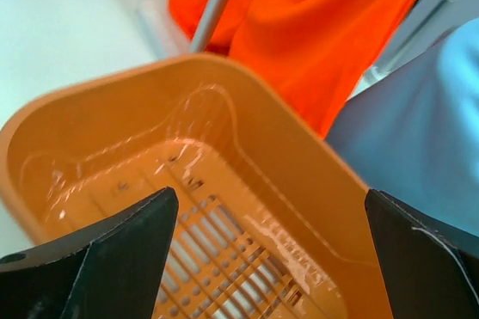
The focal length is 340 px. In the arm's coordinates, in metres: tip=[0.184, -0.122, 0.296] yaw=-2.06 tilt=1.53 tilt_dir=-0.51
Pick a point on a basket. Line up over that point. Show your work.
Basket: pixel (272, 272)
Spot straight below the gripper: (156, 316)
Offset right in the image ≈ 0.131 m
Offset up in the image ≈ 0.065 m
Image right, in the arm's axes = (cos(yaw), sin(yaw)) = (cos(-2.06), sin(-2.06)) = (-0.470, -0.883)
Image up, in the arm's axes = (-sin(yaw), cos(yaw)) = (0.883, -0.470)
Move = offset right · image right + offset up · image up = 0.131 · (-0.470, -0.883) + 0.065 · (0.883, -0.470) = (-0.004, -0.146) m
Goal = tip + move = (0.184, -0.122) + (-0.004, -0.146) = (0.180, -0.268) m
Distance to move = √((-0.004)² + (-0.146)²) = 0.146 m
Lined up before the move (within 0.02 m)? 0.146 ≥ 0.02, so no
